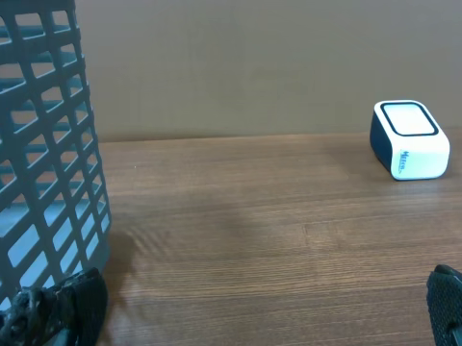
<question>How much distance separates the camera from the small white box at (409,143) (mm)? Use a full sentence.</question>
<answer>The range from the camera to the small white box at (409,143) is 450 mm.</answer>
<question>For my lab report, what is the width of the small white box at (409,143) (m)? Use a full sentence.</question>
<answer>For the small white box at (409,143), the width is 0.120 m.</answer>
